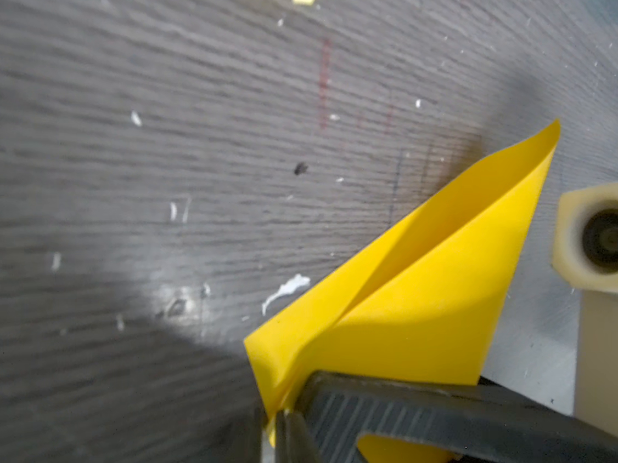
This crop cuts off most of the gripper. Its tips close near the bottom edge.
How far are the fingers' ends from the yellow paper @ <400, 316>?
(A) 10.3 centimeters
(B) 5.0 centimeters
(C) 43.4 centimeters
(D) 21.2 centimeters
B
